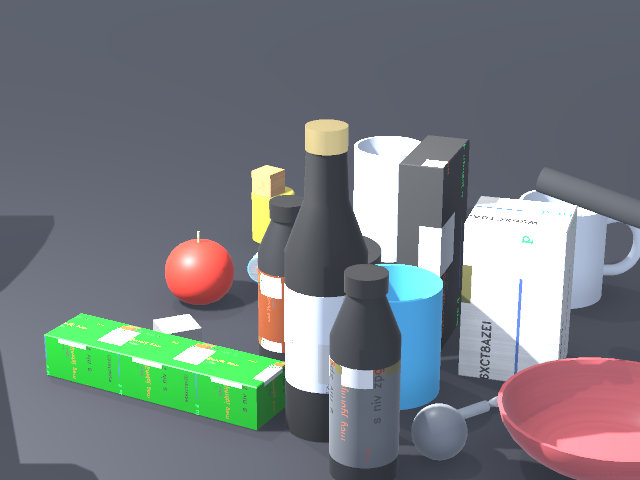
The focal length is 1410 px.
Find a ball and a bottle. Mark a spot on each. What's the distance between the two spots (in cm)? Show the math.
Ball: at (439, 431), depth ≈ 98.4 cm
Bottle: at (317, 277), depth ≈ 98.4 cm
Offset in the image plane ≈ 13.7 cm
Depth offset = 98.4 − 98.4 = 0.0 cm
Straight-line distance = √(offset in the image plane² + depth offset²) = √(13.7² + 0.0²) = 13.7 cm
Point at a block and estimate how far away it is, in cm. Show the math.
Position in the image: (268, 181)
Opposite edges: (252, 181), (284, 181)
Span in pixels = 284 − 252 = 32 px
Physical span ≈ 3.1 cm
Distance = focal length × physical span / span in pixels = 1410 × 3.1 / 32 = 136.6 cm
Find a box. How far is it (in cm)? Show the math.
Position in the image: (515, 286)
Opposite edges: (462, 286), (571, 294)
Span in pixels = √((571 − 462)² + (294 − 286)²) = 109 px
Physical span ≈ 9.0 cm
Distance = focal length × physical span / span in pixels = 1410 × 9.0 / 109 = 116.4 cm
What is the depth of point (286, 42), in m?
2.243
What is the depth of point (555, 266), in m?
1.077
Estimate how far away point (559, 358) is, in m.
1.112
